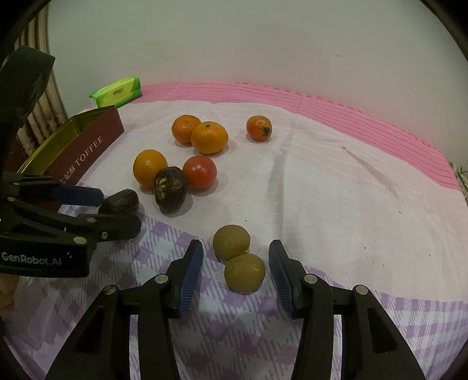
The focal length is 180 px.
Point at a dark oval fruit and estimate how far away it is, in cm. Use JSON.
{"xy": [171, 185], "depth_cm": 13.0}
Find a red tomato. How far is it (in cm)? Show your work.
Location: (200, 172)
Edge pixels: (193, 156), (208, 188)
Apparent size = √((208 - 193)² + (188 - 156)²) = 35 px
True size ≈ 3.1 cm
Distance = focal length × true size / apparent size = 180 × 3.1 / 35 = 15.9 cm
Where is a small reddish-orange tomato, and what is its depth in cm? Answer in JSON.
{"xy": [259, 126], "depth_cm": 19.6}
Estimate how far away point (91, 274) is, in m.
0.10
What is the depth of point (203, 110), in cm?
27.7
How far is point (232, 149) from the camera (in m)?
0.20
